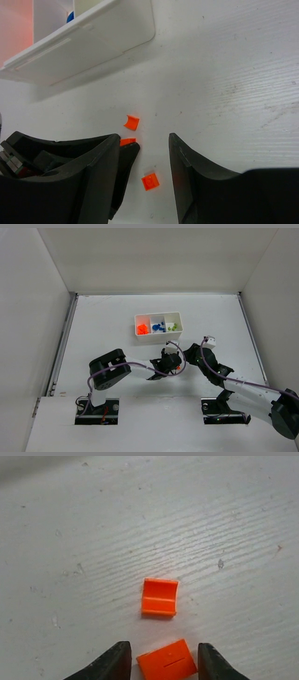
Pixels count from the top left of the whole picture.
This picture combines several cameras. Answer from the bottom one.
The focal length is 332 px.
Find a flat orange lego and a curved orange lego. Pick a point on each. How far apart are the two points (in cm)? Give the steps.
Flat orange lego: at (167, 664), depth ~ 15.2 cm
Curved orange lego: at (160, 596), depth ~ 15.5 cm
Difference across the image ~ 3.1 cm
Depth difference = 15.5 - 15.2 = 0.3 cm
Straight-line distance = sqrt(difference across the image**2 + depth difference**2) = sqrt(3.1**2 + 0.3**2) = 3.1 cm
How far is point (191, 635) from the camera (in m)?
0.160
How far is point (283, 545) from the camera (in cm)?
17.1
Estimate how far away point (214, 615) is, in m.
0.162
